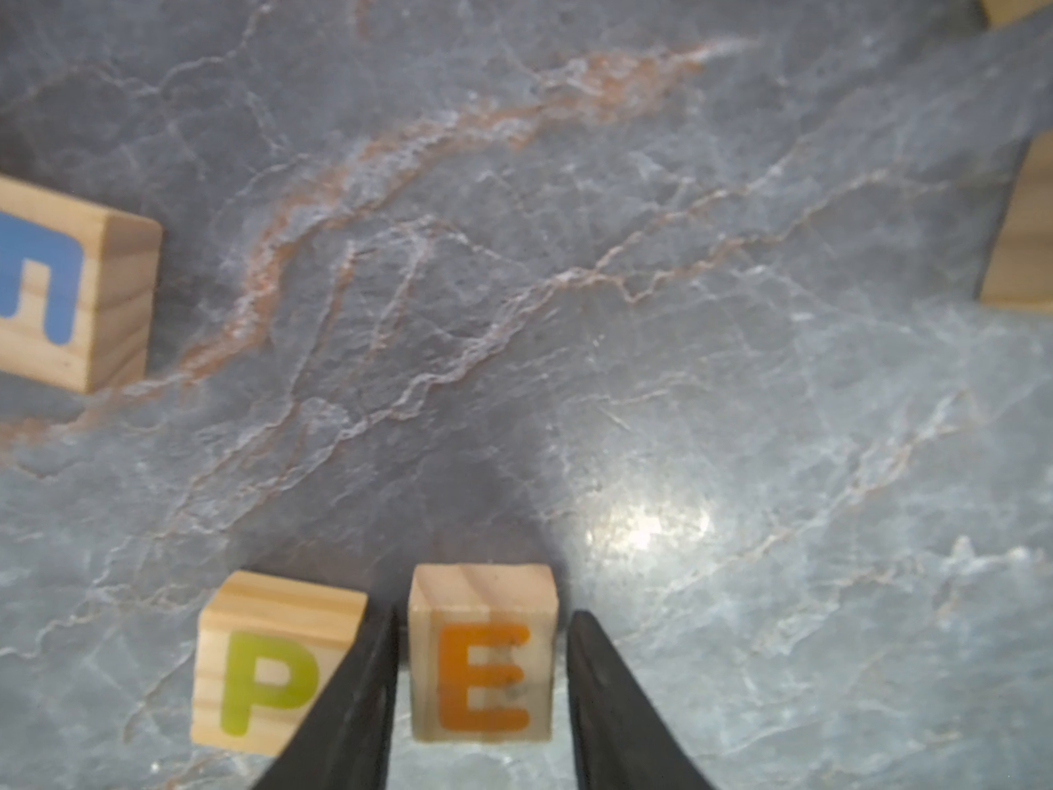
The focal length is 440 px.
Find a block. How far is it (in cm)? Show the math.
Position in the image: (480, 610)
Edges: (410, 652), (553, 654)
Apparent span = sqrt((553 - 410)^2 + (654 - 652)^2) = 143 px
Actual span: about 2.8 cm
Distance = focal length * actual span / apparent span = 440 * 2.8 / 143 = 8.6 cm
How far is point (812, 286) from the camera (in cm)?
8.8
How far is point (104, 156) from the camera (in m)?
0.082
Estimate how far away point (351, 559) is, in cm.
9.9
